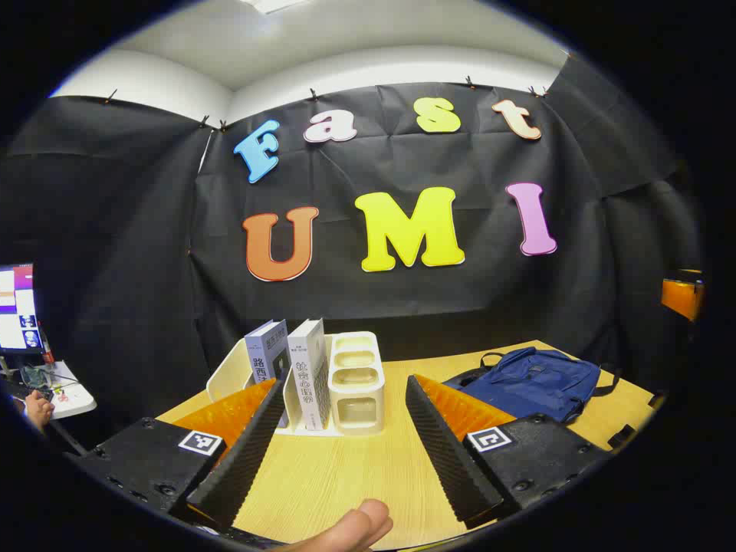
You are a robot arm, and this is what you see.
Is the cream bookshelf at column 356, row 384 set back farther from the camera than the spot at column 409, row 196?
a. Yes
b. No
b
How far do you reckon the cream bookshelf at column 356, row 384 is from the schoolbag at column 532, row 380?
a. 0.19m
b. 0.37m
b
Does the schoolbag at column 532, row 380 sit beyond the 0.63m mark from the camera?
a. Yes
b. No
b
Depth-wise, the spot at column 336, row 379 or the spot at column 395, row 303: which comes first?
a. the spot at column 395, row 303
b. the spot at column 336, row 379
b
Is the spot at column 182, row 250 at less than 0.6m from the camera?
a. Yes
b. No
b
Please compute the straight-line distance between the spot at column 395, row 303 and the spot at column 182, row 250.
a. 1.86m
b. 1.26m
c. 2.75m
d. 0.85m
d
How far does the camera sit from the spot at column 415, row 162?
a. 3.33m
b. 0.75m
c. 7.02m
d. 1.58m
b
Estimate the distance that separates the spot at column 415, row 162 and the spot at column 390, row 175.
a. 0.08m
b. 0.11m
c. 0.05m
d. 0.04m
b
